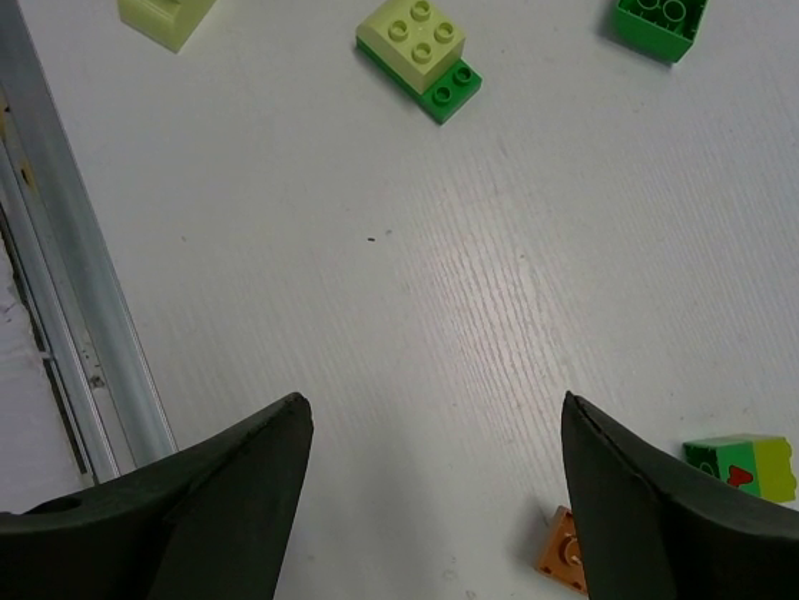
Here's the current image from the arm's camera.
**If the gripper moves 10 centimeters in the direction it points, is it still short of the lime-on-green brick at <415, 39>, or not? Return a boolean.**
True

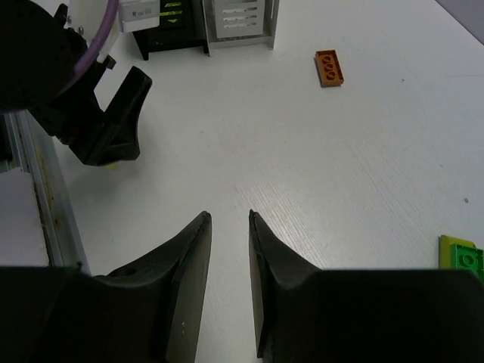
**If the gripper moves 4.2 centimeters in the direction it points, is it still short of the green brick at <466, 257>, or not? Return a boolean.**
True

